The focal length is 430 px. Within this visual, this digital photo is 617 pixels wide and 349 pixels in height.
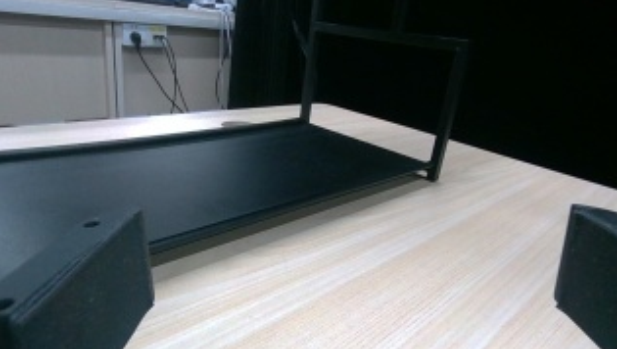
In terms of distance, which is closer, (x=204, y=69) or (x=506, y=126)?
(x=506, y=126)

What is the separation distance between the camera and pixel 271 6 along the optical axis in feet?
4.830

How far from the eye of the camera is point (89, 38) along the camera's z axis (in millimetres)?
1530

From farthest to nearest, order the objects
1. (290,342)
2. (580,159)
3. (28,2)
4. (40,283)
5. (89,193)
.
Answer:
(28,2)
(580,159)
(89,193)
(290,342)
(40,283)

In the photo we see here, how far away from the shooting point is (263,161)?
421 millimetres

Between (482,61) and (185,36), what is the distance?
3.910 ft

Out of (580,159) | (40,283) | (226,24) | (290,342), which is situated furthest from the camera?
(226,24)

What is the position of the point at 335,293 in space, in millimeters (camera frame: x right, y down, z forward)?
(16, 69, 245)

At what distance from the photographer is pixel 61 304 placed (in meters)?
0.068

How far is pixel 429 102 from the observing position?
1203mm

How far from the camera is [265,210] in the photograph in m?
0.308

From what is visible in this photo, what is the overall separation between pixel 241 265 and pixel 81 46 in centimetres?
155.3

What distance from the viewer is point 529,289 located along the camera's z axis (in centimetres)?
27.2

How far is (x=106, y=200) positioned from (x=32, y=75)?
1.416 m

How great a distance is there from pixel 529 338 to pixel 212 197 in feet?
0.762

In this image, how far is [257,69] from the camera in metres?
1.568

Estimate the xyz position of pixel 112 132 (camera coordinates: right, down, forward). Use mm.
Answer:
(-223, -48, 493)

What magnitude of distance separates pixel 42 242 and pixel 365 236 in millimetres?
211

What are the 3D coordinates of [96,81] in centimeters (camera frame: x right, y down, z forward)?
(-78.0, -34.3, 159.9)

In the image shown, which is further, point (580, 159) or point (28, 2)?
point (28, 2)

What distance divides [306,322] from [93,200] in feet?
0.620

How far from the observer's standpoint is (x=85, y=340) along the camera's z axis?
74 mm

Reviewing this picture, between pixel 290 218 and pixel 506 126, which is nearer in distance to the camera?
pixel 290 218
